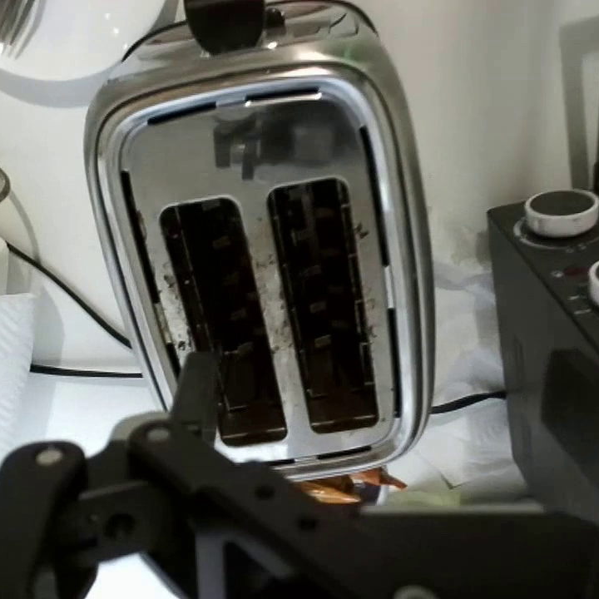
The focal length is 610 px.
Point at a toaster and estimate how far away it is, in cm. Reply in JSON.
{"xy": [251, 146], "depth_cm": 25.6}
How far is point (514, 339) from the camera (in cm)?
44.2
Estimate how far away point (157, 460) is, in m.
0.11
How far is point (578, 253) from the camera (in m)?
0.36
